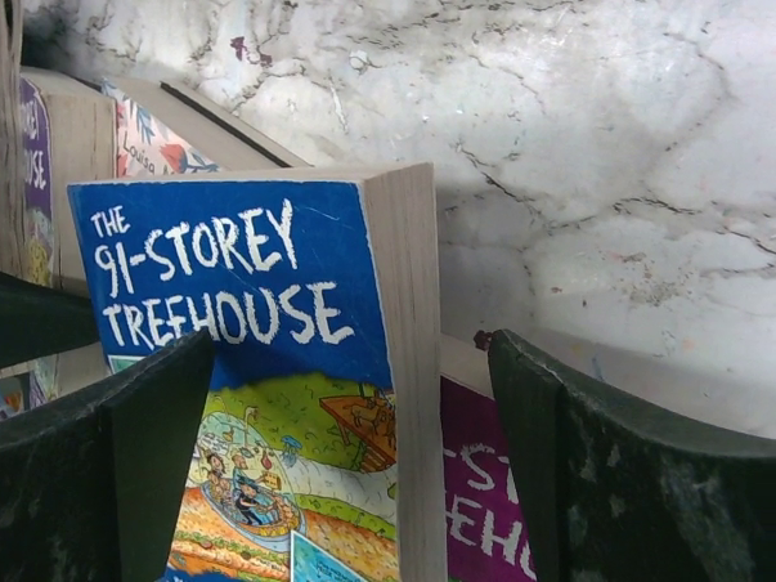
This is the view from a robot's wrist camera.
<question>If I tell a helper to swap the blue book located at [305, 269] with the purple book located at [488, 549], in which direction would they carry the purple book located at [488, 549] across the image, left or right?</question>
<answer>left</answer>
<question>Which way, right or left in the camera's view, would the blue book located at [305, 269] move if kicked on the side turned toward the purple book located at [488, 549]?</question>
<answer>left</answer>
